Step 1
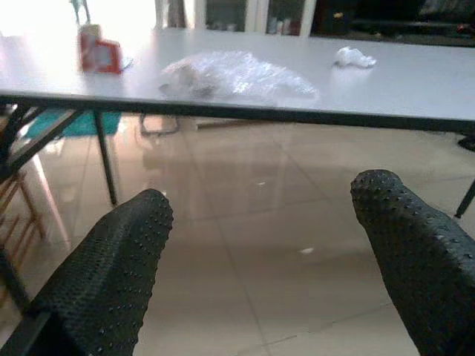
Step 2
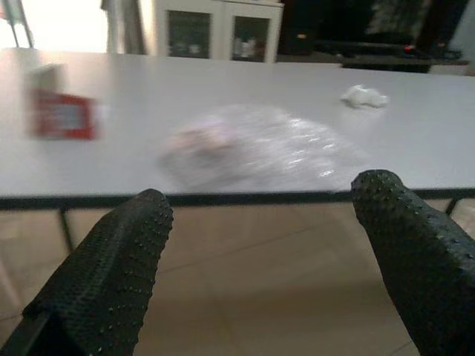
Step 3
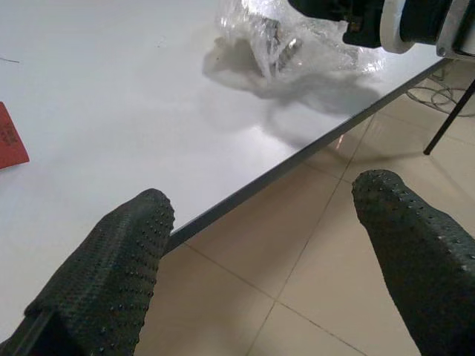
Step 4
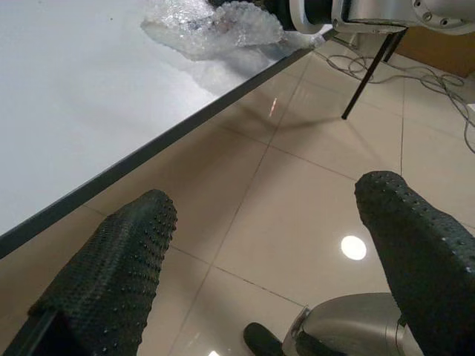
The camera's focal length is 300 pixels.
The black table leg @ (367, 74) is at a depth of 1129 millimetres.
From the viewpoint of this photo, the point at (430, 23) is 219 millimetres away.
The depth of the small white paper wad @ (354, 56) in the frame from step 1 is 603 millimetres.
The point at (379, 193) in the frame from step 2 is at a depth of 89 millimetres.
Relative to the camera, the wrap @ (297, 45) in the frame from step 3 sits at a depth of 271 millimetres.
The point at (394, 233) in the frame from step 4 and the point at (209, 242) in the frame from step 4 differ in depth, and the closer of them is the point at (394, 233) in the frame from step 4.
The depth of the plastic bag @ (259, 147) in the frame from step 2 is 283 millimetres.
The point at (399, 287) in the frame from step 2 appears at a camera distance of 73 millimetres.
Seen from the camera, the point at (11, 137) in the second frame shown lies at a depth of 310 millimetres.
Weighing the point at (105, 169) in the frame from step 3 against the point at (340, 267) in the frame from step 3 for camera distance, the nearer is the point at (105, 169) in the frame from step 3.
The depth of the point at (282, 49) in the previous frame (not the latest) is 268 millimetres.
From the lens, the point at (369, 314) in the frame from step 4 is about 361 millimetres away.
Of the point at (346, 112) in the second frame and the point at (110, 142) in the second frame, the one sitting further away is the point at (346, 112) in the second frame.
